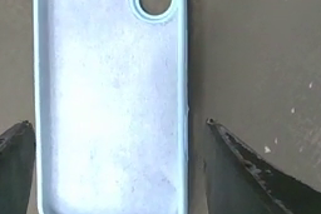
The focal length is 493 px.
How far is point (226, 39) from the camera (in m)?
0.233
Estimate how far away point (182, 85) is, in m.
0.236
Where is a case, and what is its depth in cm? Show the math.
Position in the image: (110, 83)
Edge pixels: (35, 84), (186, 84)
Apparent span = 186 - 35 = 151 px
Physical span ≈ 7.7 cm
Depth = focal length × physical span / apparent span = 493 × 7.7 / 151 = 25.1 cm
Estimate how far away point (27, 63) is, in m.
0.260
